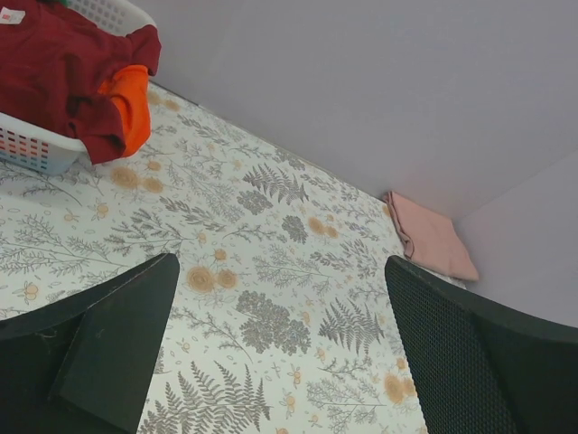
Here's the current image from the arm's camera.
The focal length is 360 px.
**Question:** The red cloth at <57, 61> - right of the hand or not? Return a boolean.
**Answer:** False

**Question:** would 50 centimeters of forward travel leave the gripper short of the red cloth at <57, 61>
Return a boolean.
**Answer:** False

